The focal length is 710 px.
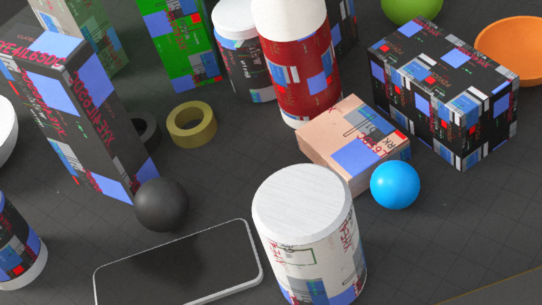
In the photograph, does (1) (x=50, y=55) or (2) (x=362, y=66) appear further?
(2) (x=362, y=66)

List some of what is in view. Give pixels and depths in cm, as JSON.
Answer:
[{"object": "ball", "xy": [161, 204], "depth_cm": 63.0}, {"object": "box", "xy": [77, 109], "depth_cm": 59.4}, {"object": "phone", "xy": [184, 270], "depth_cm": 62.4}]

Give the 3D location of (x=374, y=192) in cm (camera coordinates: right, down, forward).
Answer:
(8.9, 3.5, 61.1)

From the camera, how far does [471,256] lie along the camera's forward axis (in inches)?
22.93

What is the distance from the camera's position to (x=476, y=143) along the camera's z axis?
0.621 m

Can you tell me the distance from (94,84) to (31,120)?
0.255 metres

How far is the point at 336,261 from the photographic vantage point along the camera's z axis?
1.715ft

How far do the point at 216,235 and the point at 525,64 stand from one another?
34.6cm

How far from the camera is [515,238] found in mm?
585

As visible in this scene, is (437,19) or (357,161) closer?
(357,161)

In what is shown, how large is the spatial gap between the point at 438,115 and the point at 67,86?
312mm

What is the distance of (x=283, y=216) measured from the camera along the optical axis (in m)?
0.511

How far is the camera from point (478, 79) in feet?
1.986

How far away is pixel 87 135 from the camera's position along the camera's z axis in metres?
0.623

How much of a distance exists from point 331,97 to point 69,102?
247mm

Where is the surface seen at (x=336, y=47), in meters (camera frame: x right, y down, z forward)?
(0.068, -0.111, 0.748)

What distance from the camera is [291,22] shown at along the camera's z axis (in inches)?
23.91

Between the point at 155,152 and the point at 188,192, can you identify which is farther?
the point at 155,152
